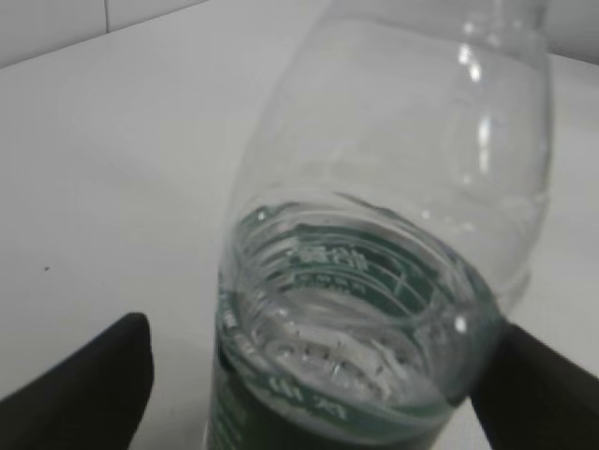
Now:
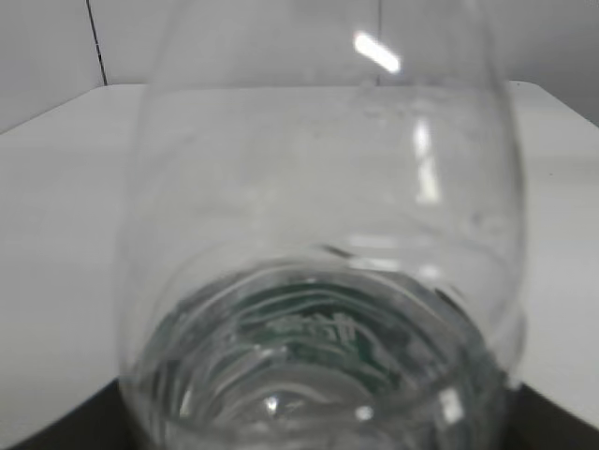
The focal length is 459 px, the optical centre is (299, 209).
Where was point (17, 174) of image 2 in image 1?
[221, 41]
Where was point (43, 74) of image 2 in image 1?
out of view
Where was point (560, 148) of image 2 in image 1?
out of view
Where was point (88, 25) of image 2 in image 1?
out of view
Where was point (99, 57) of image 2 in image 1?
out of view
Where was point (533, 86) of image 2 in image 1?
out of view
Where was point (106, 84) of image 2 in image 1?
out of view
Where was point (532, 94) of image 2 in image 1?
out of view
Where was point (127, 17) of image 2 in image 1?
out of view
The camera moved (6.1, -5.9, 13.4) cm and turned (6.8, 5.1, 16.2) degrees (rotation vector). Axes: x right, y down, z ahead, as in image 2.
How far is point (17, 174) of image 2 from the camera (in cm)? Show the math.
Same point in image 1: (221, 41)
Lens distortion: small
Without the rotation = (221, 41) rotated by (-6.8, -5.1, -16.2) degrees = (146, 130)
Parallax in x = 146 - 17 = 129 px
Pixels from centre = 146 - 299 = -153 px
Depth = (focal length * move right - pixels from centre * move ahead) / parallax = (459 * 6.1 - (-153) * 13.4) / 129 = (2799.9 - (-2050.2)) / 129 = 4850.1 / 129 = 37.6 cm
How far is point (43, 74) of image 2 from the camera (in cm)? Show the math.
Same point in image 1: out of view, so can't triangulate
Estimated depth ~ 54.4 cm
